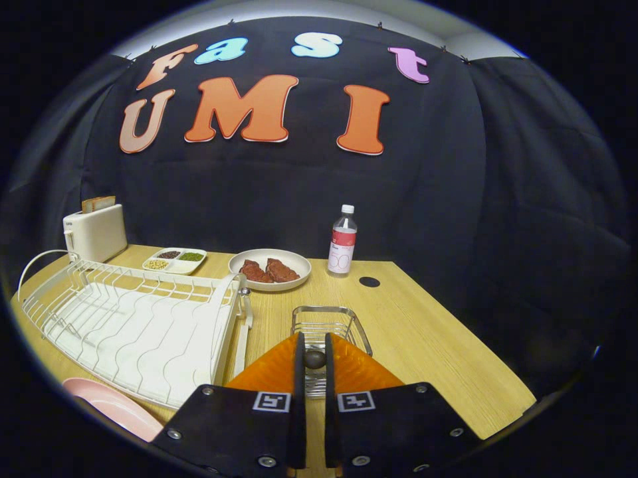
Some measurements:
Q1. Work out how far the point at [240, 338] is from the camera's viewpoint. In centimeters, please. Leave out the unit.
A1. 25.5

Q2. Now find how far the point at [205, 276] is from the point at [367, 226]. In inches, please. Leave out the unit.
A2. 19.1

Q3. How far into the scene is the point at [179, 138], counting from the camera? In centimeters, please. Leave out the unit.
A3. 53.8

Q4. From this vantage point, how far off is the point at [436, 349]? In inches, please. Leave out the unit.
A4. 10.4

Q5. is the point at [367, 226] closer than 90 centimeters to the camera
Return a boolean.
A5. True

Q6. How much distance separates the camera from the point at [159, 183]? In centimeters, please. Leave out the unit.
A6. 57.7

